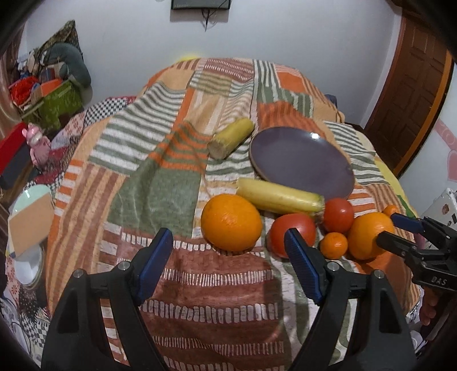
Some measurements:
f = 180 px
Width-wise, the orange located at (231, 223) comes in at 60 millimetres.
Measured in 3D, the distance from the purple plate located at (303, 158) to the orange located at (231, 223) is 207 millimetres.
For the orange located at (231, 223) versus the purple plate located at (303, 158), closer to the camera is the orange.
